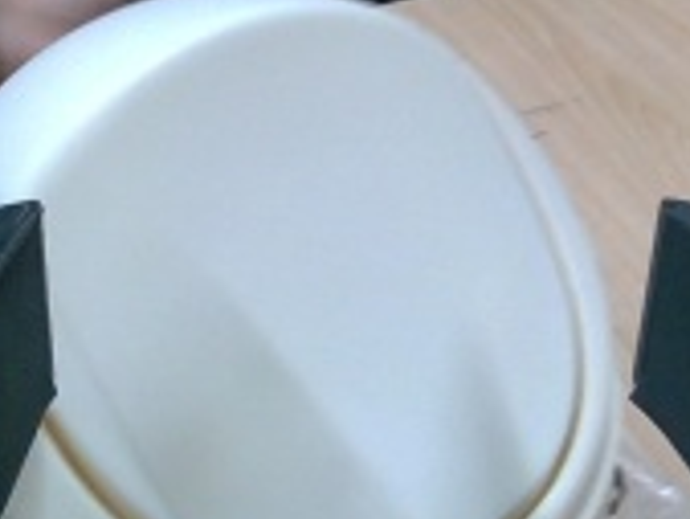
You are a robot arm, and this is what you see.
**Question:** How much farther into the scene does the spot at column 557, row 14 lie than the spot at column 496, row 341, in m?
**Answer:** 0.389 m

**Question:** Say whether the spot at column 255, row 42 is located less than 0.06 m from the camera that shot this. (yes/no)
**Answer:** no

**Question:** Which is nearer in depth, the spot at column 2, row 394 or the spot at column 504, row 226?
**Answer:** the spot at column 2, row 394

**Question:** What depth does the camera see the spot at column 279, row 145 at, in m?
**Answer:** 0.136 m

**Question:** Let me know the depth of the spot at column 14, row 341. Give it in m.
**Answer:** 0.085 m

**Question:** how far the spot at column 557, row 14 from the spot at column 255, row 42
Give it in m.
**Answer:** 0.440 m

